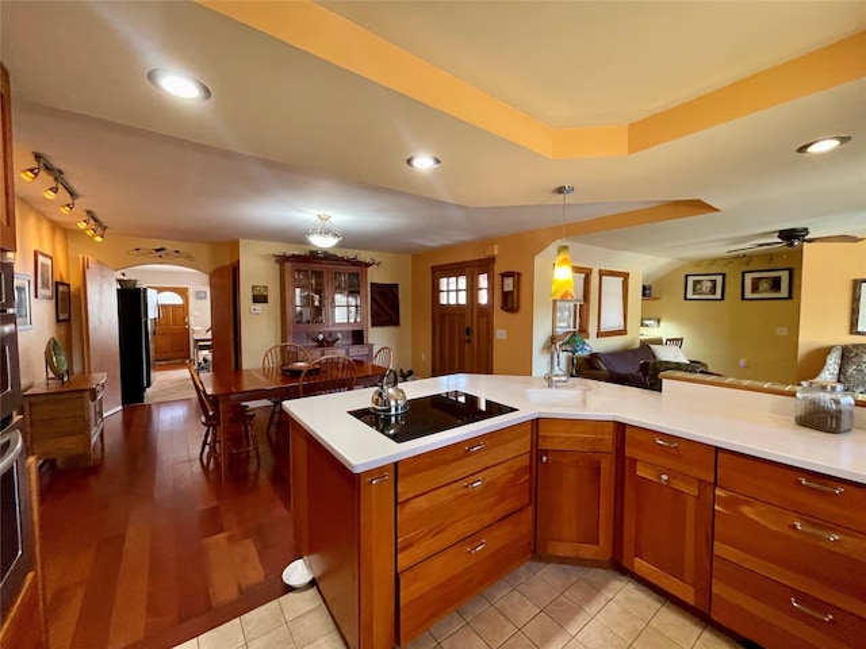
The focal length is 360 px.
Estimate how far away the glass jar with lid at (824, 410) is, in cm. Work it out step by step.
Edges: (795, 407), (855, 407)
Real size ≈ 25.2 cm
Apparent size = 855 − 795 = 60 px
Distance from the camera = focal length × real size / apparent size = 360 × 25.2 / 60 = 151.2 cm
